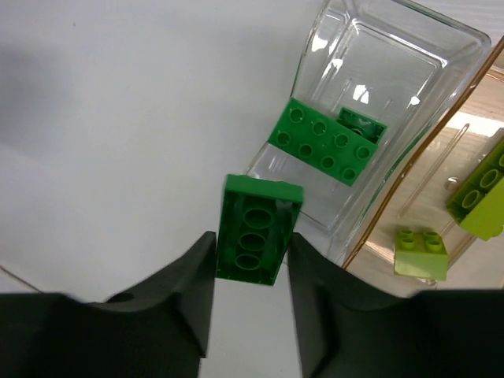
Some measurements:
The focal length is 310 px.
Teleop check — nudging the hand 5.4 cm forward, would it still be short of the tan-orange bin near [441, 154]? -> Yes
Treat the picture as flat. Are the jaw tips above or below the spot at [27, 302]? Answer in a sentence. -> The jaw tips appear above the spot at [27, 302] in the picture.
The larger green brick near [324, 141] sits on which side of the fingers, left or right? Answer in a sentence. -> In the photo, the larger green brick near [324, 141] is found to the right of the gripper.
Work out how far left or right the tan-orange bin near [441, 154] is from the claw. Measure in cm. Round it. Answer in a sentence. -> The horizontal offset in the image from the tool tip to the tan-orange bin near [441, 154] is 13 cm right.
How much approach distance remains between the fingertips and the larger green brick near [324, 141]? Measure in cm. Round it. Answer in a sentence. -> Projected onto the approach axis, the distance from the fingertips to the larger green brick near [324, 141] comes to 7 cm.
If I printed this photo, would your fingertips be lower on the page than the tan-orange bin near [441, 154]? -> Yes.
